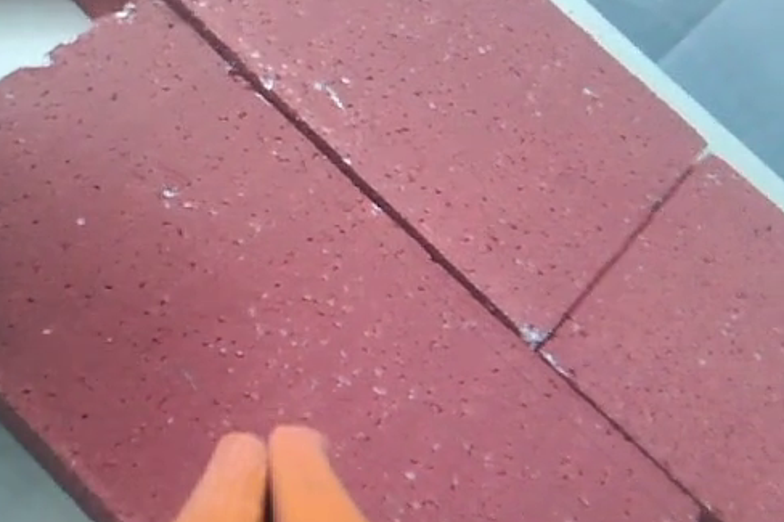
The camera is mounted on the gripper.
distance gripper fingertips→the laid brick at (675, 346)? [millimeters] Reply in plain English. Distance from the fingertips to the laid brick at (675, 346): 181 mm.
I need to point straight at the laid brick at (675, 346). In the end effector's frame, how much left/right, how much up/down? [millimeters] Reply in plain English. The gripper should go 127 mm right and 35 mm down.
